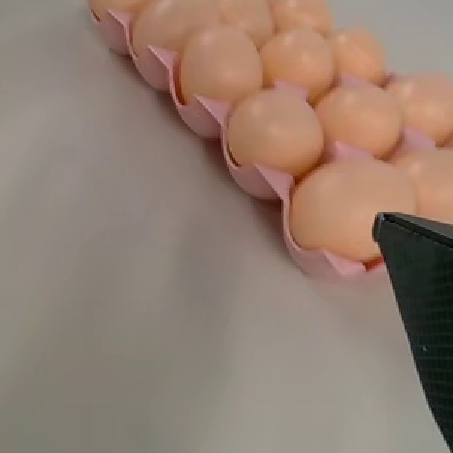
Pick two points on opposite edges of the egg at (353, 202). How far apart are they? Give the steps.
Physical span ≈ 3.8 cm
Edge pixels: (341, 255), (363, 161)
Span in the image = √((363 − 341)² + (255 − 161)²) = 97 px
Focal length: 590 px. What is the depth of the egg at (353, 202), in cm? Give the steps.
Distance = focal length × physical span / span in the image = 590 × 3.8 / 97 = 23.1 cm
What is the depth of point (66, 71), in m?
0.331
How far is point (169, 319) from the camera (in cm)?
21.6
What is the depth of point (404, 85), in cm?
30.1
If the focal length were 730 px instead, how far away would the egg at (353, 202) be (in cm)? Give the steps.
Distance = focal length × physical span / span in the image = 730 × 3.8 / 97 = 28.6 cm
